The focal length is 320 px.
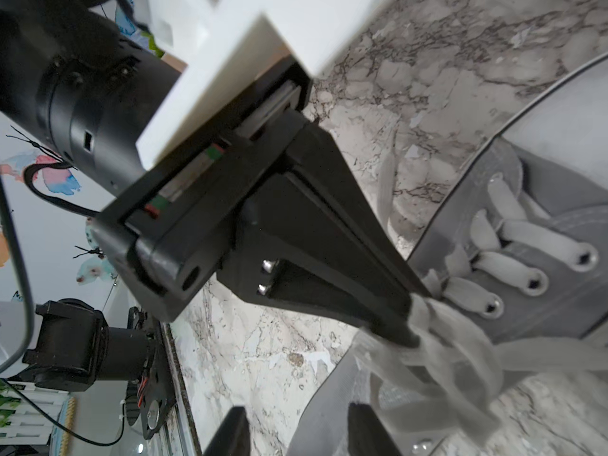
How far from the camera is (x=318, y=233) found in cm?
10.2

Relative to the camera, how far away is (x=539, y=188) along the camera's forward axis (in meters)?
0.130

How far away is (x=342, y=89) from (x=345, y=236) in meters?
0.230

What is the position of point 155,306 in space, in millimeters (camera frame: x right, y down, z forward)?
(-49, 24, 102)

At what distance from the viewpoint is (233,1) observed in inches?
2.16

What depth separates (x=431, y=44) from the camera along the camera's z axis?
0.243 meters

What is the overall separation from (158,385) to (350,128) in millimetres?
356

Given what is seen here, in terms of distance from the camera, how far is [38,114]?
0.108m

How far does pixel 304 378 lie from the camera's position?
0.238m

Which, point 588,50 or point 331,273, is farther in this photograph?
point 588,50

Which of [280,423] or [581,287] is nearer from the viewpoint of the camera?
[581,287]

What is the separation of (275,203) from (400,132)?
0.173 meters

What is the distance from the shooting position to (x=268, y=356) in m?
0.274

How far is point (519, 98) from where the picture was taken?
0.187 metres

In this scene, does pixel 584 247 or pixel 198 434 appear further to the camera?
pixel 198 434

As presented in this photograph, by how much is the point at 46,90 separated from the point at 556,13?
24.7cm

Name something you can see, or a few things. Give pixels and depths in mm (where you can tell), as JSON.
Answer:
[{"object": "bunched lace", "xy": [455, 351]}, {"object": "sneaker", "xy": [602, 218], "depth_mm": 112}, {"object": "grey tongue", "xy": [319, 455]}]

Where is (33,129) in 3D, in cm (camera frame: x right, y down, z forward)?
(-9.9, -3.3, 11.4)
